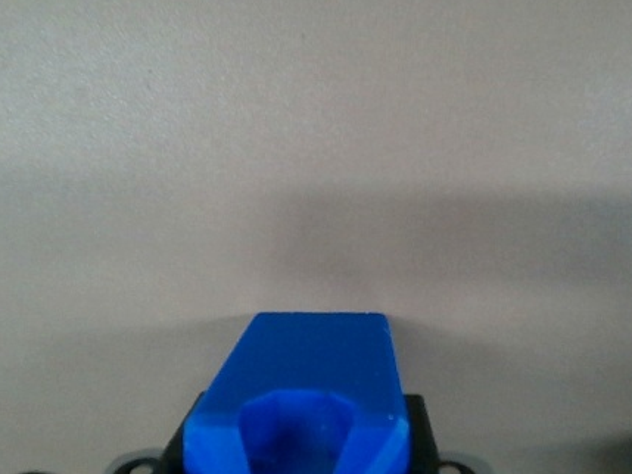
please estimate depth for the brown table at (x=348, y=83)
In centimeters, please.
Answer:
18.3 cm.
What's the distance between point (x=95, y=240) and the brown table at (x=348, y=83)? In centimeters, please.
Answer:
9.9 cm.
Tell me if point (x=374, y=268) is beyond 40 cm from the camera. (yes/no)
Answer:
No.
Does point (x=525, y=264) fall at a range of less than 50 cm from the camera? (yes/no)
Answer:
Yes.
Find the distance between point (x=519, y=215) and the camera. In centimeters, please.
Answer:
18.6 cm.
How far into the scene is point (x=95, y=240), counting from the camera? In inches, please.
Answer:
7.7 in.
